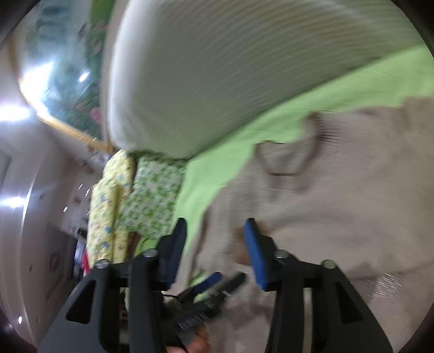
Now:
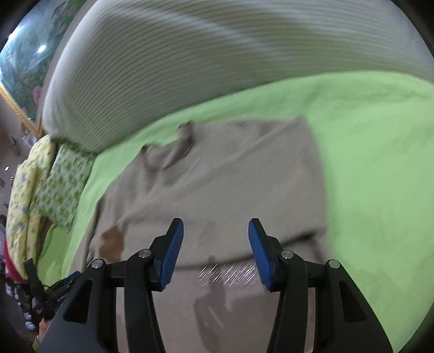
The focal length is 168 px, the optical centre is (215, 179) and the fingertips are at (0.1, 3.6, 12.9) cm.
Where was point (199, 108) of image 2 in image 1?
[315, 95]
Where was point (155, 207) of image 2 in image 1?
[287, 217]
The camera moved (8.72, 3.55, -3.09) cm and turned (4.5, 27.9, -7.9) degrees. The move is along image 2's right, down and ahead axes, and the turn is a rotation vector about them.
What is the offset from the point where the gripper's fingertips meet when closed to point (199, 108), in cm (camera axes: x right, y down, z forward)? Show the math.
Same point in image 1: (315, 95)
Lens distortion: too large to triangulate
Depth by eye ≈ 29.9 cm
Right of the camera ≈ -3.1 cm
Down from the camera ≈ -13.6 cm
From the fingertips = (right, down, depth) - fingertips = (-3.1, -13.6, 29.9) - (0.1, 3.6, 12.9) = (-3.2, -17.2, 17.0) cm
Would the fingertips close on that exact spot? no
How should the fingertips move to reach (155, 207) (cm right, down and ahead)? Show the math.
Same point in image 1: (287, 217)
Lens distortion: too large to triangulate
Depth by eye ≈ 27.8 cm
Right of the camera ≈ -10.6 cm
Down from the camera ≈ 4.8 cm
From the fingertips = (right, down, depth) - fingertips = (-10.6, 4.8, 27.8) - (0.1, 3.6, 12.9) = (-10.7, 1.2, 14.9) cm
Would the fingertips close on that exact spot? no
